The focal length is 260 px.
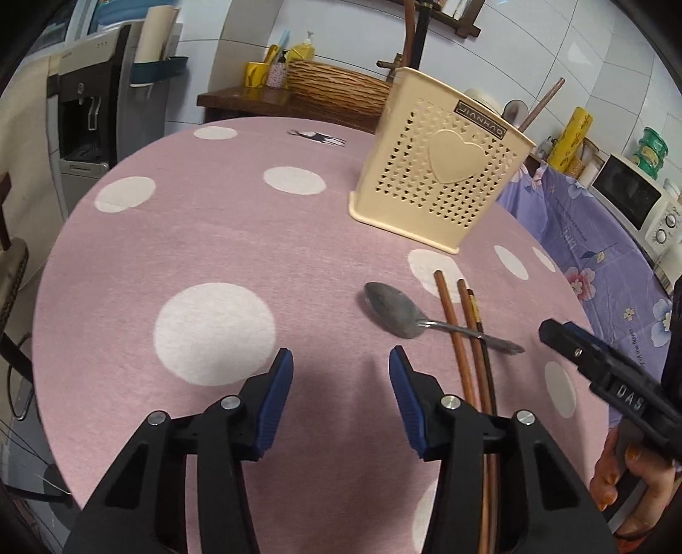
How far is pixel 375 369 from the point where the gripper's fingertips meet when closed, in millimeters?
30

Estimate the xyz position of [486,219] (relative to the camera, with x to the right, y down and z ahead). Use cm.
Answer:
(25.9, -11.9, 40.6)

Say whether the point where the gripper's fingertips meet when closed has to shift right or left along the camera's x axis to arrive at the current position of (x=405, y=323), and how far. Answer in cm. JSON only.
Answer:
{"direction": "right", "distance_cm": 4.2}

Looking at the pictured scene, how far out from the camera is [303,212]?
0.23 metres

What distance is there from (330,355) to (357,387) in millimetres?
24

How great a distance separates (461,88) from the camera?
2.555ft

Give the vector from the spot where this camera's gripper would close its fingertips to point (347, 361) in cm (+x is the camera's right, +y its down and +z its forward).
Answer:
(0.3, 0.9, 1.6)

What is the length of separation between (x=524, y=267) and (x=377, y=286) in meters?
0.30

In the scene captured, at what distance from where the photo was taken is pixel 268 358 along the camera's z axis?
0.13m

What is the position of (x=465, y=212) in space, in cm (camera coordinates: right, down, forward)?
(12.5, -7.4, 23.6)

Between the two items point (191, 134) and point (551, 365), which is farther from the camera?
point (191, 134)

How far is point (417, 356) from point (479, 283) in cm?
14.1

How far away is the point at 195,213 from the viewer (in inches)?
7.38

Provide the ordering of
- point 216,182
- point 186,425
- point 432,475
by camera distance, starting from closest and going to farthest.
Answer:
1. point 186,425
2. point 432,475
3. point 216,182

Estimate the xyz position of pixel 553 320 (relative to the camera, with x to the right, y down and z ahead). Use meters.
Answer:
(0.146, 0.024, 0.136)

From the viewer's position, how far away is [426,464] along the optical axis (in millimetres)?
114

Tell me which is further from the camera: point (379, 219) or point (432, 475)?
point (379, 219)

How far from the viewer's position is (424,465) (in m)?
0.11

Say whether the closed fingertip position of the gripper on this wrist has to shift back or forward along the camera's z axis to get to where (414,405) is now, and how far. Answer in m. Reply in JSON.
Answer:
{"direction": "back", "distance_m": 0.054}

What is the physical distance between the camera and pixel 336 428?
0.386 feet

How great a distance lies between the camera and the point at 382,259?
0.725 feet

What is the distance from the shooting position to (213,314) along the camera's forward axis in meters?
0.14

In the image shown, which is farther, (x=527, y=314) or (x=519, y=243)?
(x=519, y=243)

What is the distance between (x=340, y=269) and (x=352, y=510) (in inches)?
6.26

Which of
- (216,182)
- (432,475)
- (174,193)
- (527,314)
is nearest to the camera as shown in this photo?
(432,475)

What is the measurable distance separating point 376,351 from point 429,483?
88mm

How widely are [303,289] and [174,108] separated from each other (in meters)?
0.88
